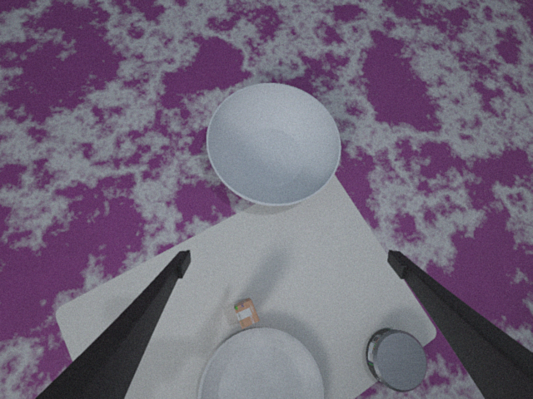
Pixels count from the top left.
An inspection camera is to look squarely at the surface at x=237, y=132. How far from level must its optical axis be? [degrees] Around 50°.
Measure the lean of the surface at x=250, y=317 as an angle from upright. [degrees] Around 90°.
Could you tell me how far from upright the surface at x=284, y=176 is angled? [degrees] Around 90°.
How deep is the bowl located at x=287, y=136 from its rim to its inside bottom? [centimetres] Around 6.5 cm.
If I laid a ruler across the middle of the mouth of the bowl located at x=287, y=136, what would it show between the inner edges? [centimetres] Around 21.7 cm.
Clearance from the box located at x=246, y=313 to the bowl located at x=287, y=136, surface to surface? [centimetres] Around 14.0 cm.
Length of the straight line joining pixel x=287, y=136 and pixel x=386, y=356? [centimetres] Around 40.0 cm.
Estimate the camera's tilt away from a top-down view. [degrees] Around 17°.
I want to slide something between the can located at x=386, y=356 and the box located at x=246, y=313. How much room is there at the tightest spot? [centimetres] Around 18.2 cm.
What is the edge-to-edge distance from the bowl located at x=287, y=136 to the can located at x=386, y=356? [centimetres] Around 23.8 cm.
